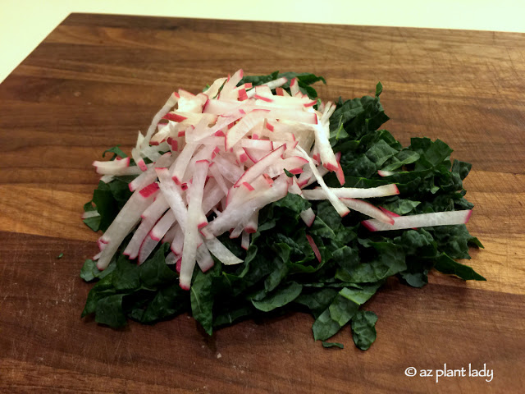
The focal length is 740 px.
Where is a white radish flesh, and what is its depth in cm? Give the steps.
Position in the image: (421, 221)
Opposite edges: (364, 226), (471, 213)
Apparent span = sqrt((471 - 364)**2 + (226 - 213)**2) = 108 px
Physical span ~ 5.1 cm
Depth = focal length * physical span / apparent span = 740 * 5.1 / 108 = 34.9 cm
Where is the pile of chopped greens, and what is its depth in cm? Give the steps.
Position in the image: (290, 249)
Opposite edges: (87, 304), (464, 193)
Apparent span = sqrt((464 - 87)**2 + (304 - 193)**2) = 393 px
Physical span ~ 18.3 cm
Depth = focal length * physical span / apparent span = 740 * 18.3 / 393 = 34.5 cm
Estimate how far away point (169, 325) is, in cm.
34.5
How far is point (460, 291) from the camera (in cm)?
34.4
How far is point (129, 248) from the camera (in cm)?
35.5
